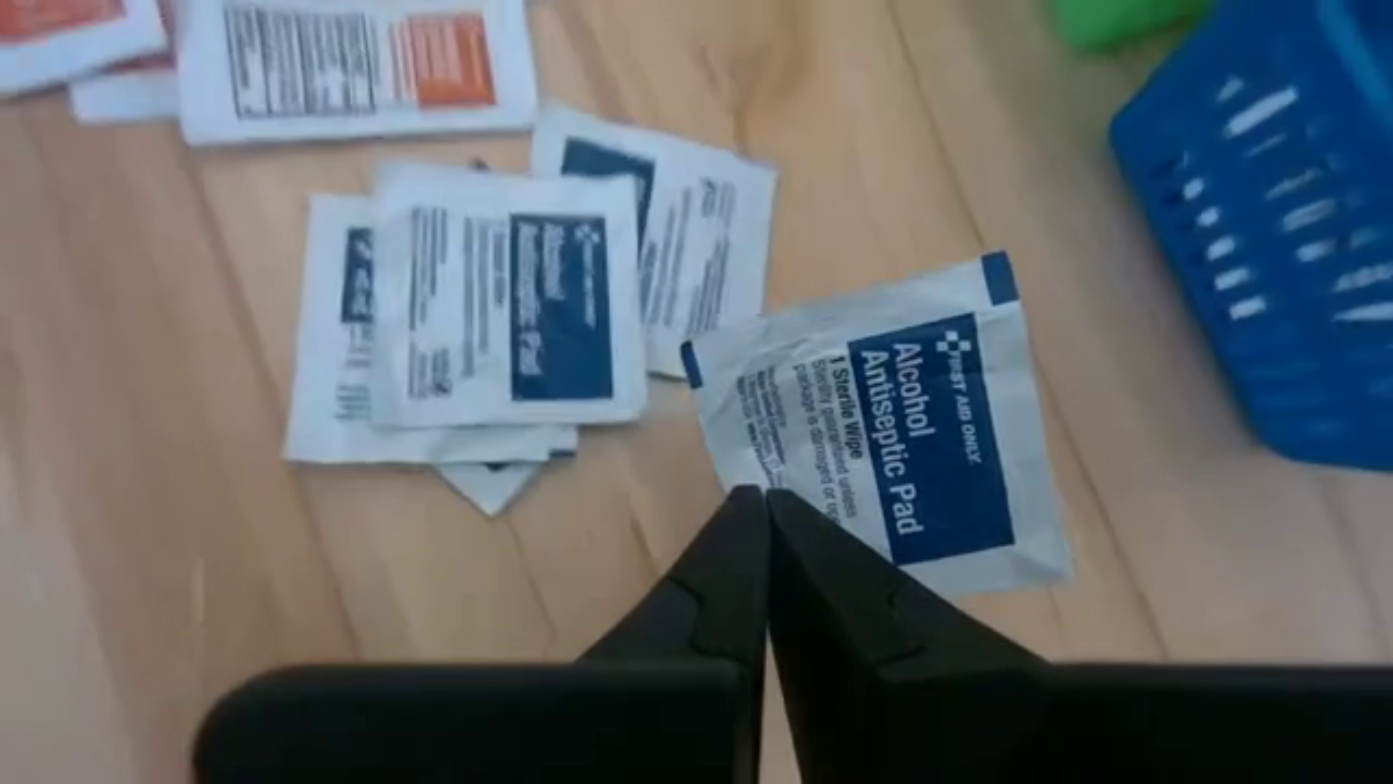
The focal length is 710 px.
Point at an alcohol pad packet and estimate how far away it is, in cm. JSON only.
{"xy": [331, 434], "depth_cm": 12.3}
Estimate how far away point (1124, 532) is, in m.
0.155
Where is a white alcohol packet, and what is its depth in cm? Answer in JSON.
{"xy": [867, 401], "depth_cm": 10.6}
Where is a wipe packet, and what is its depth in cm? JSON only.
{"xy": [510, 338], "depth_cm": 13.3}
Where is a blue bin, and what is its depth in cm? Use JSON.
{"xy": [1254, 127], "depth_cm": 13.6}
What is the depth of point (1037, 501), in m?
0.106
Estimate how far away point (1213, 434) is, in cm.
16.5
